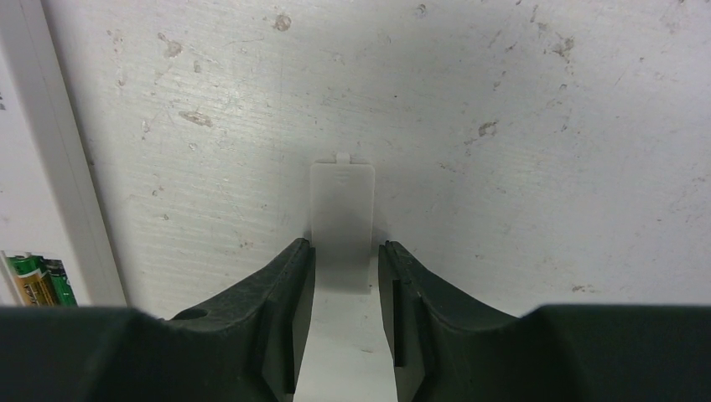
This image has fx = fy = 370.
From the viewpoint of this photo, the spot at column 584, row 229 is 5.8 inches away.
Judging by eye, the spot at column 91, row 315 is 1.3 inches from the camera.
From the lens, the spot at column 438, row 254 is about 6.1 inches away.
Judging by eye, the spot at column 126, row 278 is 6.4 inches from the camera.
